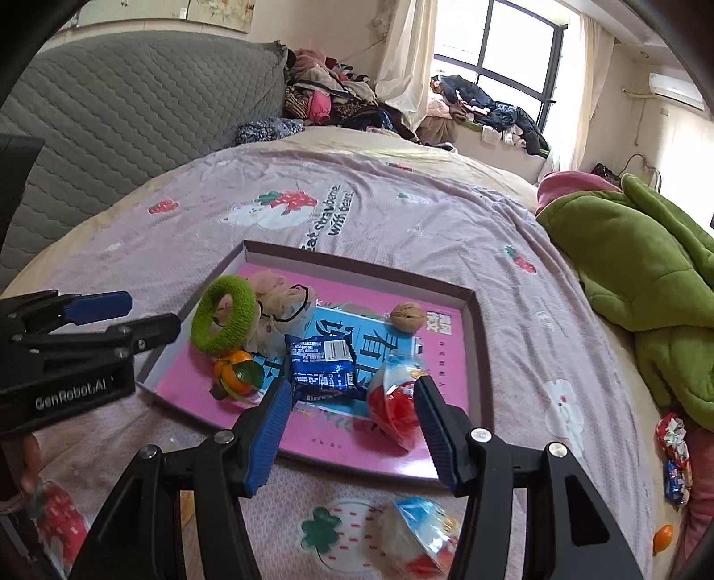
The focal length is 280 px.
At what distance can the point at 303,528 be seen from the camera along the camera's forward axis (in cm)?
14.3

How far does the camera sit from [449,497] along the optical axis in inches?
6.73

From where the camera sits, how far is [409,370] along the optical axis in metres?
0.20

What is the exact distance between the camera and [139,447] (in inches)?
6.12

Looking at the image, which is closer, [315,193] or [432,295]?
[432,295]

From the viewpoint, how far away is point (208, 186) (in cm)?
50.0

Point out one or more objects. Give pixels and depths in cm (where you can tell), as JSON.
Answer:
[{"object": "tangerine", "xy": [237, 370], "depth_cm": 19.8}, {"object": "red-and-white egg toy", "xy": [395, 395], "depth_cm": 18.2}, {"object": "green blanket", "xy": [647, 277]}, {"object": "blue snack packet", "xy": [324, 364], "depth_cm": 22.0}, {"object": "small orange", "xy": [663, 536]}, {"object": "shallow box", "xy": [474, 313], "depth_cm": 29.5}]

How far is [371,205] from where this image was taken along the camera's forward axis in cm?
49.6

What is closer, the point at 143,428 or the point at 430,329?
the point at 143,428

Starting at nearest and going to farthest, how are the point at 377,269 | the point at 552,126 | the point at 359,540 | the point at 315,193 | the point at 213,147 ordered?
1. the point at 359,540
2. the point at 377,269
3. the point at 315,193
4. the point at 213,147
5. the point at 552,126

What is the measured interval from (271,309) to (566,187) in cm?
76.0

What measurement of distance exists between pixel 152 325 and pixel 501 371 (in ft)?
1.03

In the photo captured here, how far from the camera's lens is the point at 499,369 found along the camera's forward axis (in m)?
0.27

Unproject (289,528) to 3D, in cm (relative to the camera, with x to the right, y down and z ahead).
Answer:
(-4.5, 14.8, 14.1)

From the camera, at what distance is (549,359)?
0.28m

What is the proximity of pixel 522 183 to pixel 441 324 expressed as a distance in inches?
49.42

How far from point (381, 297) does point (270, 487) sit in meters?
0.23

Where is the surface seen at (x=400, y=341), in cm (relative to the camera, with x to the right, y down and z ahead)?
(4.7, 3.0, 28.1)
